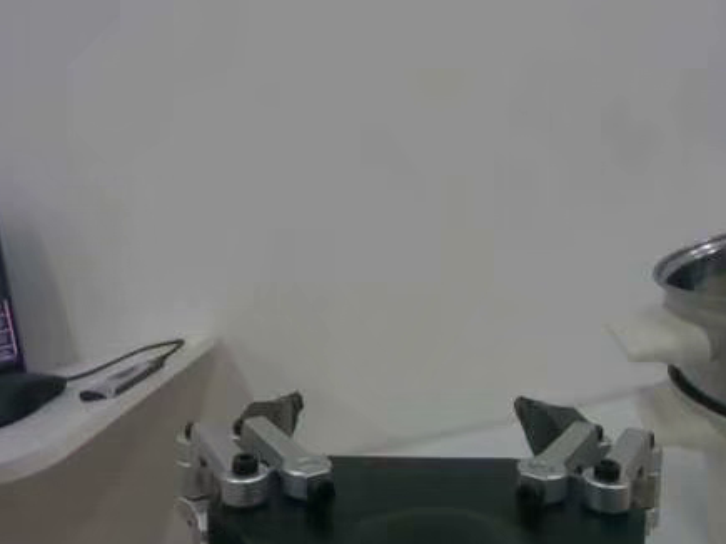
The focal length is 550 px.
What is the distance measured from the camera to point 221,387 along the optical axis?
756 millimetres

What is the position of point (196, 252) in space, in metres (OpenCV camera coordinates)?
(-0.219, -0.025, 0.736)

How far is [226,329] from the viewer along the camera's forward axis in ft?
2.44

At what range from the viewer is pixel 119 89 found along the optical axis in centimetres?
72.3

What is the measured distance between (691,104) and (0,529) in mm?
1113

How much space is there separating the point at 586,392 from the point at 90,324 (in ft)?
2.20

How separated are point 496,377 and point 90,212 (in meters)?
0.58

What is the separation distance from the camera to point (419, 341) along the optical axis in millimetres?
712

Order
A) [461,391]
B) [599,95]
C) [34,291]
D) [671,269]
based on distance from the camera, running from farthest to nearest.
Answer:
1. [34,291]
2. [461,391]
3. [599,95]
4. [671,269]

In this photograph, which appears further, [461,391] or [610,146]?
[461,391]

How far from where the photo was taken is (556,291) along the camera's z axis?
26.83 inches

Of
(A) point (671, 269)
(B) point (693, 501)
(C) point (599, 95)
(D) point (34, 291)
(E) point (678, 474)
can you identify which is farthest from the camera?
(D) point (34, 291)

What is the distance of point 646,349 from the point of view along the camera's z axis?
1.092 feet

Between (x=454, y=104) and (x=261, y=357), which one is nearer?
(x=454, y=104)

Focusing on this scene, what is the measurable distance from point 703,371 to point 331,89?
0.52 metres

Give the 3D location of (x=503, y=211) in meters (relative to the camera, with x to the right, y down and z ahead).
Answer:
(0.176, -0.076, 0.678)

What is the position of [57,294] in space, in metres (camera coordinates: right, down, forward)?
(-0.418, 0.031, 0.770)

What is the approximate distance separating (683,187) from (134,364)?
0.68m

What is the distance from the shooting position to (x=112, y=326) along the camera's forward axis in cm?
76.5

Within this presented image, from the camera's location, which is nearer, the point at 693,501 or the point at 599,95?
the point at 693,501

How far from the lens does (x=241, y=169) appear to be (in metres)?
0.71

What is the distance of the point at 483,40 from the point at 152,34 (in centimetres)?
41.7

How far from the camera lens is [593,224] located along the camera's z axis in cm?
66.5
